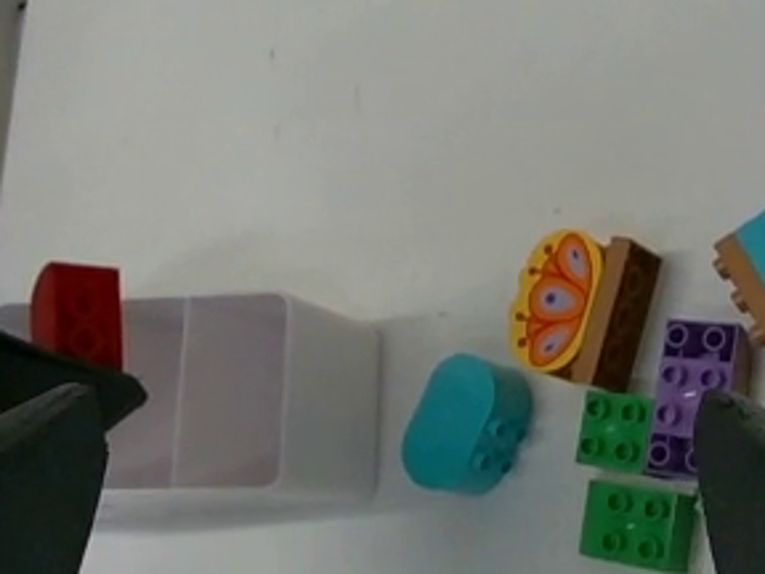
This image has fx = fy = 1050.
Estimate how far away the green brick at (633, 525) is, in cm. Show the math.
Physical size ≈ 4.3 cm
Edge pixels: (586, 518), (691, 535)
Size in pixels = √((691 − 586)² + (535 − 518)²) = 106 px
Distance = focal length × physical size / size in pixels = 1050 × 4.3 / 106 = 42.6 cm
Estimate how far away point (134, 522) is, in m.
0.624
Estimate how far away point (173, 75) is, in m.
0.716
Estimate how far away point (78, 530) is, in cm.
14.2
